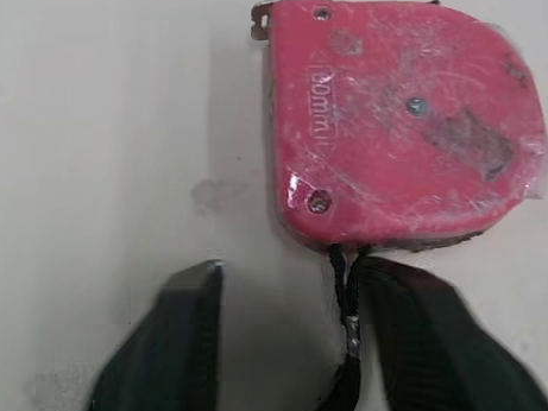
Compute the depth of the point at (361, 12) in camera coordinates.
(A) 11 cm
(B) 5 cm
Answer:
A
Compute the depth of the point at (282, 326) in camera coordinates.
(A) 18 cm
(B) 10 cm
Answer:
B
Compute the depth of the point at (76, 373) in camera coordinates.
(A) 5 cm
(B) 1 cm
(C) 2 cm
(D) 10 cm
Answer:
D
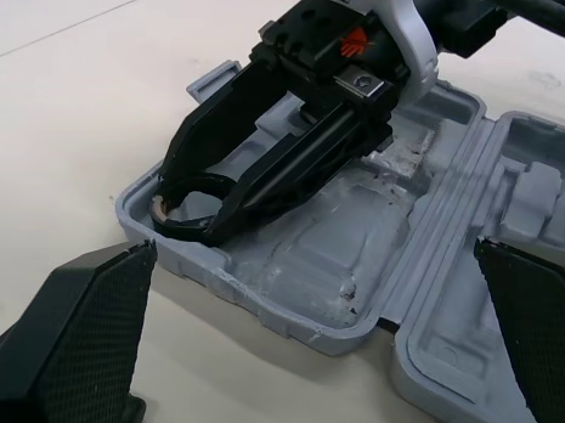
Compute the depth of the point at (450, 300) in camera coordinates.
(A) 27 cm
(B) 13 cm
(C) 19 cm
Answer:
C
Compute the depth of the point at (167, 240) in camera coordinates.
(A) 40 cm
(B) 28 cm
(C) 13 cm
(D) 19 cm
Answer:
D
Compute the depth of the point at (318, 34) in camera coordinates.
(A) 40 cm
(B) 18 cm
Answer:
B
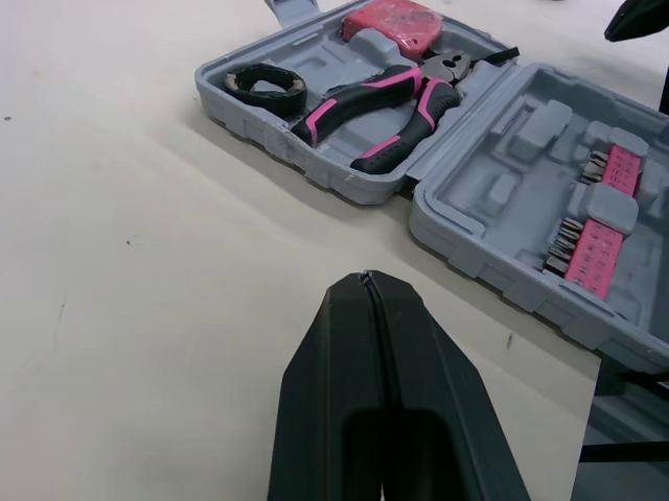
Compute the depth of the point at (183, 364) in camera coordinates.
(A) 13 cm
(B) 9 cm
Answer:
A
Compute the depth of the point at (243, 305) in camera coordinates.
(A) 10 cm
(B) 15 cm
Answer:
B
Compute the depth of the point at (132, 181) in camera coordinates.
(A) 11 cm
(B) 7 cm
(C) 4 cm
(D) 18 cm
Answer:
D
